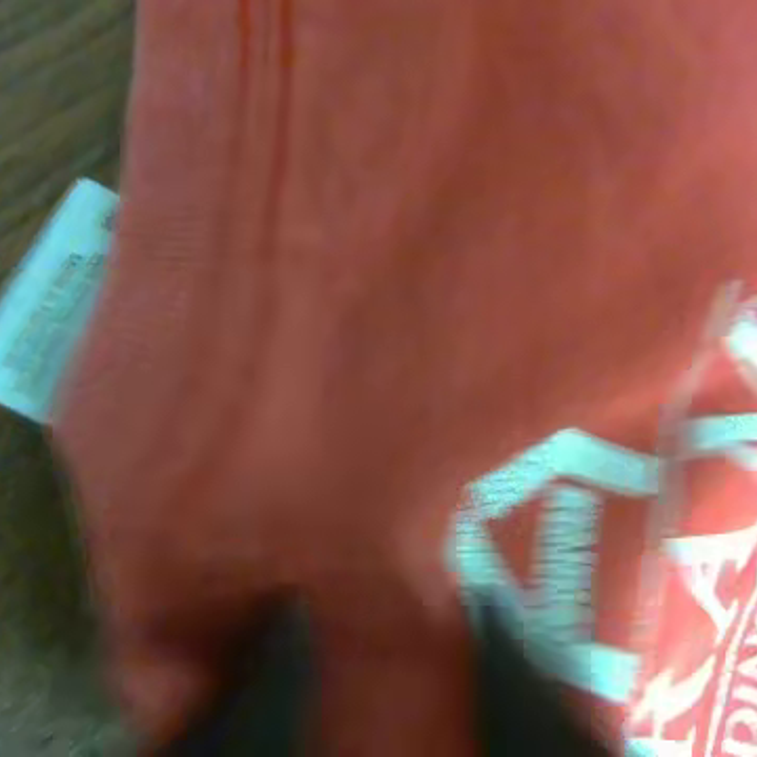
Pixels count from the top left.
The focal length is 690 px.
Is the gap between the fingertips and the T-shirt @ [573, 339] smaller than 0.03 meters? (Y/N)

N

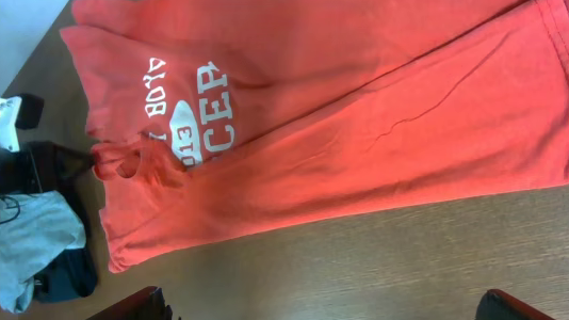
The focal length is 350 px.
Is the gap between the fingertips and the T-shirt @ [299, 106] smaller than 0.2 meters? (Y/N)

N

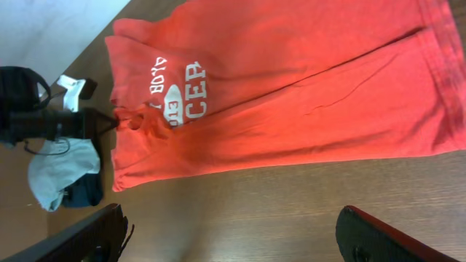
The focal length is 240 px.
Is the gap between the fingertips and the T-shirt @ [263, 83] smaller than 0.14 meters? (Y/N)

N

